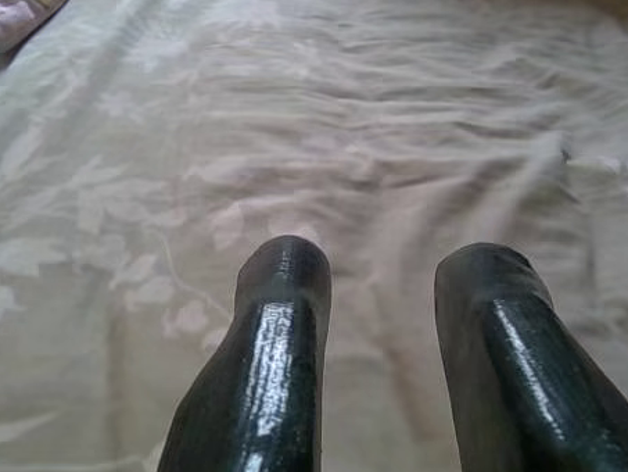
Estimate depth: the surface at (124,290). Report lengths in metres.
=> 0.322
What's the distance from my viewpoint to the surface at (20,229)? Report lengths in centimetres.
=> 35.2
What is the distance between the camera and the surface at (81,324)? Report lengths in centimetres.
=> 30.6
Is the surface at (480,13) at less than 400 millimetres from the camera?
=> no
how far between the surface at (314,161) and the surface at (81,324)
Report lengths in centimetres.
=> 18.8
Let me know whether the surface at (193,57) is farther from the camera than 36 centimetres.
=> yes
